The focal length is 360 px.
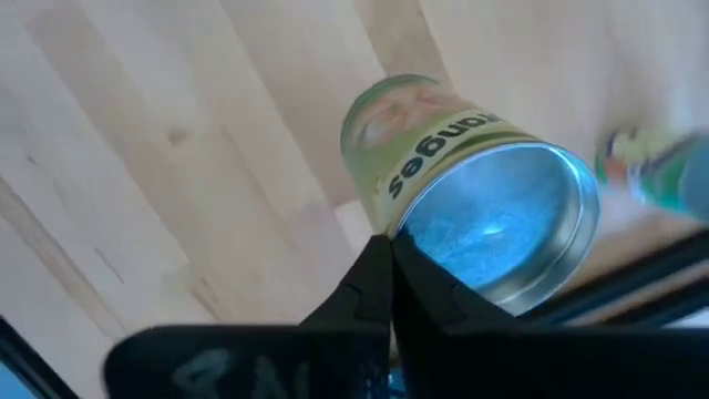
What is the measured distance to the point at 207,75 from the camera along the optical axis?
0.294 m

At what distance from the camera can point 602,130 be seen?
322mm

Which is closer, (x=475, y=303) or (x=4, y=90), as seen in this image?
(x=475, y=303)

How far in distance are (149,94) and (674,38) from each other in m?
0.448

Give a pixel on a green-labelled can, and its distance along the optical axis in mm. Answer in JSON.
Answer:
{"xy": [443, 145], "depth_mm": 107}

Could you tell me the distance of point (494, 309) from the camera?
64 mm

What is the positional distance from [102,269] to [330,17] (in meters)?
0.308

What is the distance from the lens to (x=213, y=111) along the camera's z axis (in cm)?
30.1

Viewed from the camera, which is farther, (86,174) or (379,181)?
(86,174)

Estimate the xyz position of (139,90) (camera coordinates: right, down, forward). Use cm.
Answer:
(-17.8, -8.8, 29.4)

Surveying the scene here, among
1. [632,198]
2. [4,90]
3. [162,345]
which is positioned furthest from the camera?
[632,198]

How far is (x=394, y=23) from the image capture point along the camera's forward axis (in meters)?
0.290

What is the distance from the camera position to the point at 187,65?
0.291 meters

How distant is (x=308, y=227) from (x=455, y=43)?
0.204m

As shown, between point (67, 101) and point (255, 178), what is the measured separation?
0.165m

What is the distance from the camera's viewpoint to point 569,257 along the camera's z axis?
12.6cm

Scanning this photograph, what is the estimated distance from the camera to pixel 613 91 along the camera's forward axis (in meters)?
0.313

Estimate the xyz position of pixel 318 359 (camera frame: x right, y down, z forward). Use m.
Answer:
(-0.003, 0.015, 0.033)
